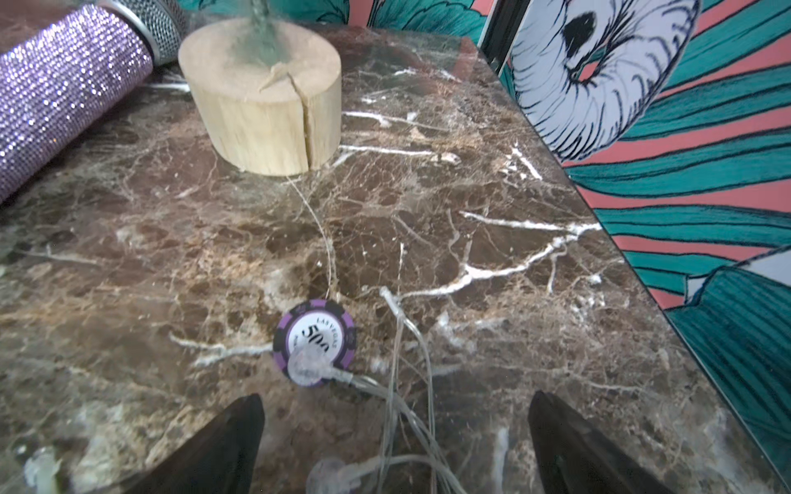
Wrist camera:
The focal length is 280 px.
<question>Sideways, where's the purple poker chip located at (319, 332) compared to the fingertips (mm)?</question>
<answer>For the purple poker chip located at (319, 332): 38 mm to the left.</answer>
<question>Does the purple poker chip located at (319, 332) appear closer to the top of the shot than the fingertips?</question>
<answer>Yes.</answer>
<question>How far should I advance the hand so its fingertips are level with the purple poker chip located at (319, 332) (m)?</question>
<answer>About 0.047 m along the axis.</answer>
